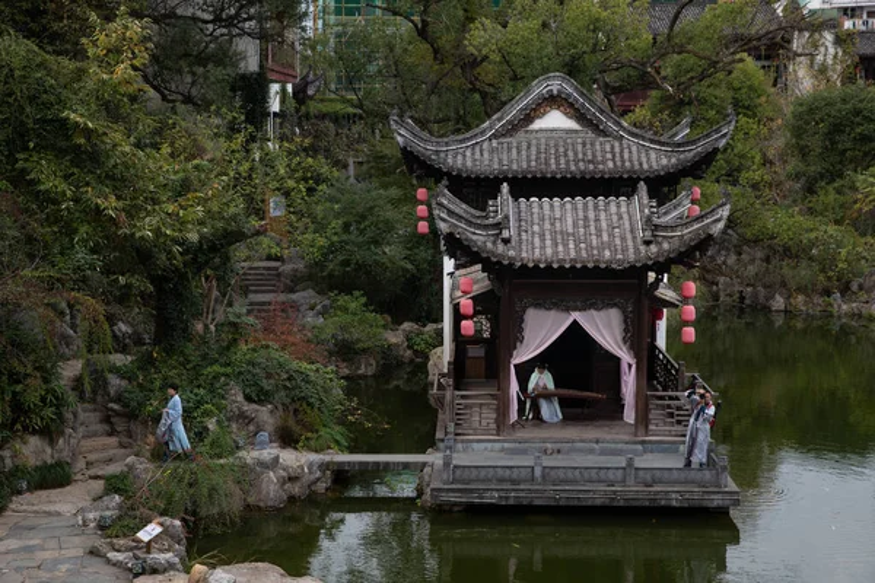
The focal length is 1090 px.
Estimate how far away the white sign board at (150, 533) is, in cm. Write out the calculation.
Endpoints: (139, 540), (159, 524)
Real size: about 27.6 cm
Apparent size = sqrt((159 - 139)^2 + (540 - 524)^2) = 26 px
Distance = focal length * real size / apparent size = 1090 * 27.6 / 26 = 1157.1 cm
